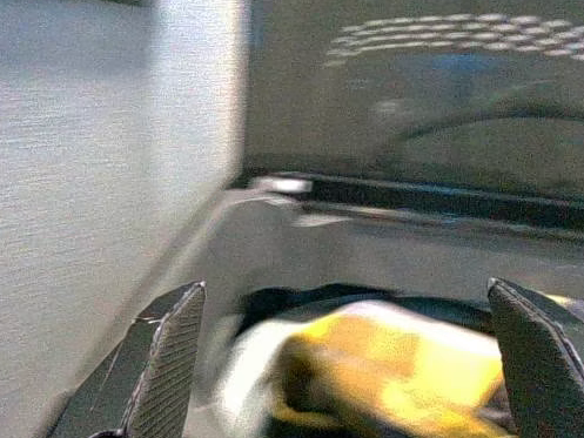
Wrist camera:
Can you see whether the spot at (502, 345) or the spot at (242, 29) is farther from the camera?
A. the spot at (502, 345) B. the spot at (242, 29)
Answer:
B.
Say whether the spot at (277, 305) is located less than 300 millimeters from the camera that shot this.
A. No B. Yes
Answer:
A.
Checking: how far is the spot at (402, 235) from my camera right now?
A. 455 millimeters B. 215 millimeters
Answer:
A.
What's the distance between the spot at (242, 29) and the spot at (402, 235)?
A. 261 millimeters B. 127 millimeters C. 182 millimeters D. 89 millimeters
Answer:
A.
